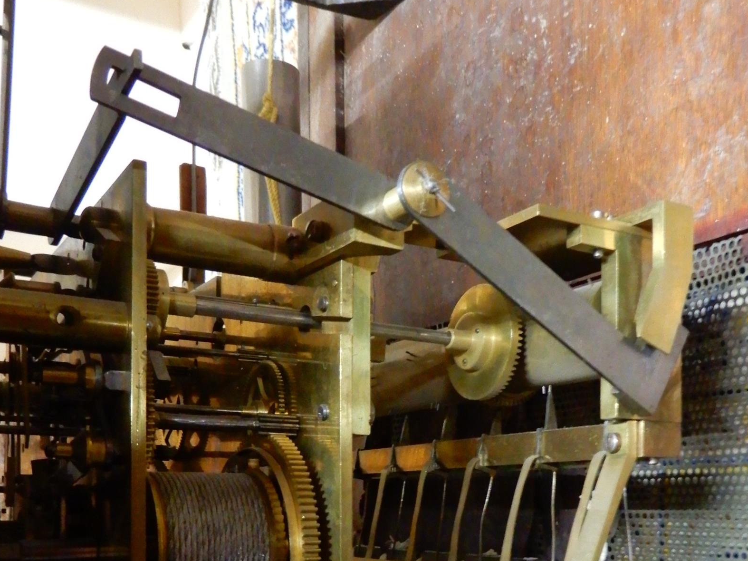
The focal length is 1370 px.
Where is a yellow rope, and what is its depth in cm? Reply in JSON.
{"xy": [268, 95], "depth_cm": 75.5}
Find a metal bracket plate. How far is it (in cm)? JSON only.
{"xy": [369, 204], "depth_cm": 48.6}
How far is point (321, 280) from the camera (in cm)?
55.0
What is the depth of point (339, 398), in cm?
53.6
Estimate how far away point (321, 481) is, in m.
0.545
